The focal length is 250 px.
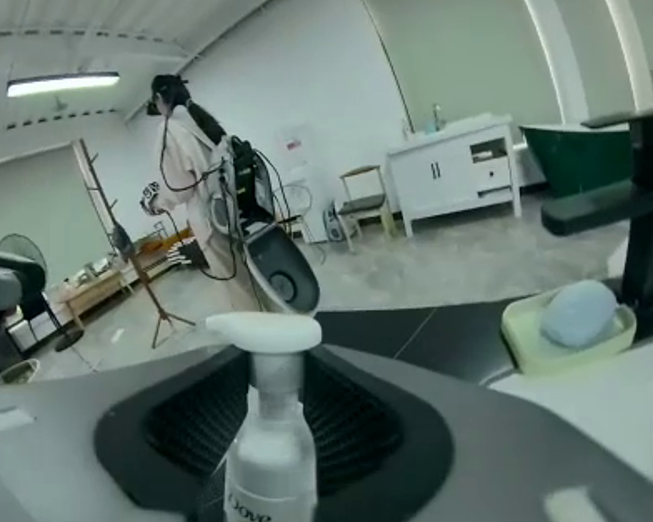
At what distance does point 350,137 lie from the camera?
236.5 centimetres

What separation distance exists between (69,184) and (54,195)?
0.957ft

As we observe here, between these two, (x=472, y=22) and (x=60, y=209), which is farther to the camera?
(x=60, y=209)

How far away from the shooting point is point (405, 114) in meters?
2.14

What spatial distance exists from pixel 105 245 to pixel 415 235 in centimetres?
418.9

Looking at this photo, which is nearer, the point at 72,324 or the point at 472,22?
the point at 472,22

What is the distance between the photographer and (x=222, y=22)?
1833 mm

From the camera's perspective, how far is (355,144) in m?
2.38

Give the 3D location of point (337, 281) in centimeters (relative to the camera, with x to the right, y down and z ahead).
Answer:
(8.3, 15.1, 192.6)

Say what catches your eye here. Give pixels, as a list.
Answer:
- pale green soap dish (557, 359)
- bottle (264, 494)

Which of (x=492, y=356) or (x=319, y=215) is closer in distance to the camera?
(x=492, y=356)

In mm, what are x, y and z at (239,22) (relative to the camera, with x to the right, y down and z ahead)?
(-868, -2648, 1954)

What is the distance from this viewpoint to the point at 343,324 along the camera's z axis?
343 millimetres

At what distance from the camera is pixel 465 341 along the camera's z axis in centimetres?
25.8

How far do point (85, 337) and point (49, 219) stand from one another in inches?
72.71

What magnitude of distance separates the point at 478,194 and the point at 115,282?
4218 mm

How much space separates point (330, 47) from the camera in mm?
1959

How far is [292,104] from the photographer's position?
233.1 cm
